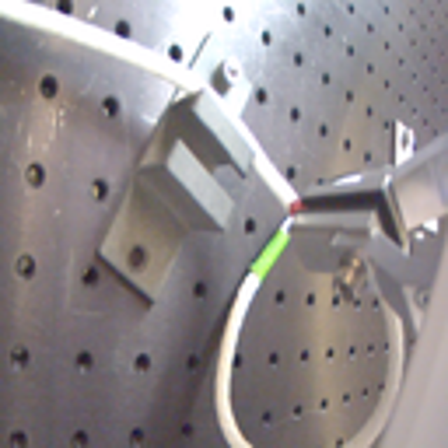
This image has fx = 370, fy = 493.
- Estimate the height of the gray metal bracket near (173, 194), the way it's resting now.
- About 2.8 centimetres
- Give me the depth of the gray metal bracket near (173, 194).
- About 13.0 centimetres
